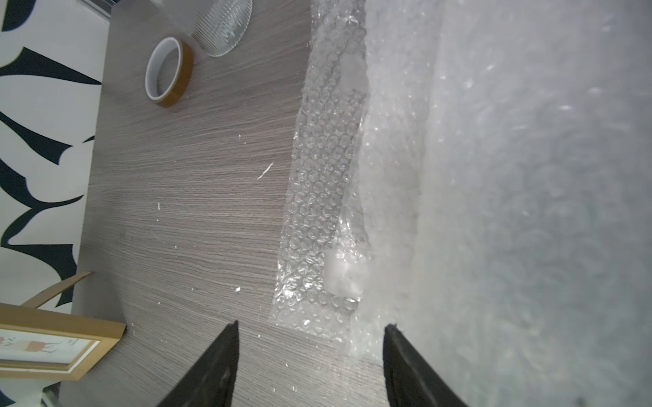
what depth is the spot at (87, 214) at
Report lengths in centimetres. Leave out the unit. 44
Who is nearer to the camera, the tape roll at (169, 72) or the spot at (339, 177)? spot at (339, 177)
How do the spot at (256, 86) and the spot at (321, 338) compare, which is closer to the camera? spot at (321, 338)
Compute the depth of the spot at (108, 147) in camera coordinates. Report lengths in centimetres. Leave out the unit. 42
